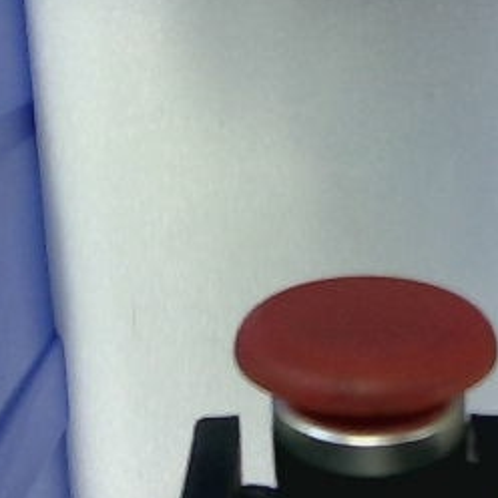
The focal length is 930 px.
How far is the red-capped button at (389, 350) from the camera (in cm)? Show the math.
Real size ~ 4.0 cm
Opposite edges: (235, 350), (496, 350)
Size in the image = 496 - 235 = 261 px
Depth = focal length * real size / size in the image = 930 * 4.0 / 261 = 14.3 cm
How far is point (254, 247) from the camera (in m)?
0.31
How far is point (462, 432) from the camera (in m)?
0.14
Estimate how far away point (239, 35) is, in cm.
29.9
